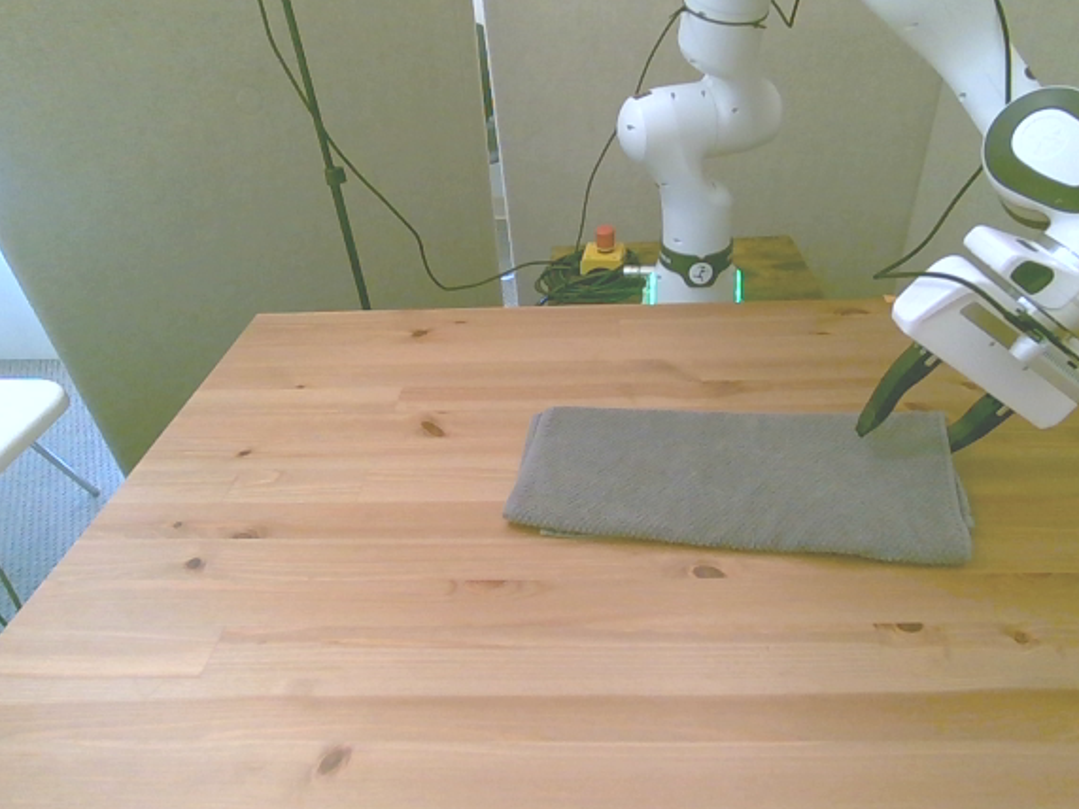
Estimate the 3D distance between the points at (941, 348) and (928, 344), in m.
0.011
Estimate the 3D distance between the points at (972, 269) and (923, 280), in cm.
3.9
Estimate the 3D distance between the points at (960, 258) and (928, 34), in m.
0.243
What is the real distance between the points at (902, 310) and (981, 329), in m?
0.066
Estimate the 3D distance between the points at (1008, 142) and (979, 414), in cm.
23.9
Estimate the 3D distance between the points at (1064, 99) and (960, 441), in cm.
29.8
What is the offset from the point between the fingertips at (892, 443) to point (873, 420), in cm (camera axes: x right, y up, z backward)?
-2.9, 2.3, 2.8
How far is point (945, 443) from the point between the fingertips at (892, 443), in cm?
4.9
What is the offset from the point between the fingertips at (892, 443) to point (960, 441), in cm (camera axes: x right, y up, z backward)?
5.8, 0.3, 1.2
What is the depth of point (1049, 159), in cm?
57.9
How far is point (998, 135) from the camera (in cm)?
60.6
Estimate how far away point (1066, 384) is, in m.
0.652
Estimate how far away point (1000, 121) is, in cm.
60.9
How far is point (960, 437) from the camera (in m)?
0.684
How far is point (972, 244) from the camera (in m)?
0.609
